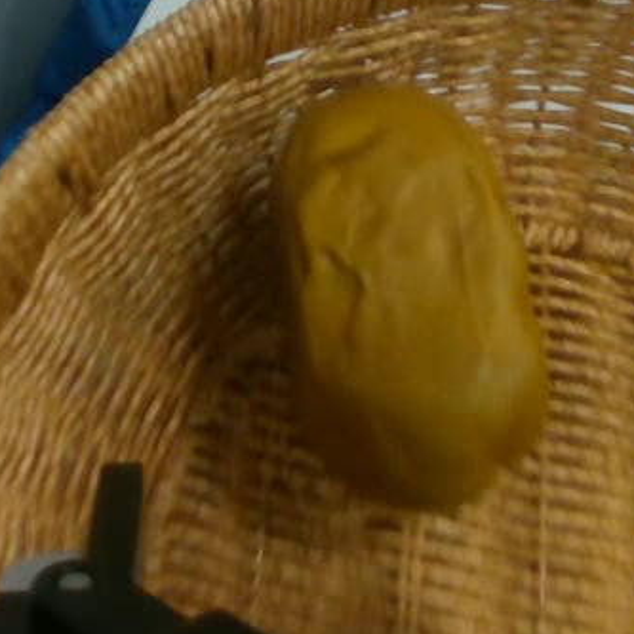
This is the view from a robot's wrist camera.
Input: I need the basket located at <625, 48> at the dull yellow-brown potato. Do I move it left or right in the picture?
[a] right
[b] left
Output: [b]
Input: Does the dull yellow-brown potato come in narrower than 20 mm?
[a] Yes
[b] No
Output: [b]
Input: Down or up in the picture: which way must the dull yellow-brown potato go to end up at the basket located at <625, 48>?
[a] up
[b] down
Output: [a]
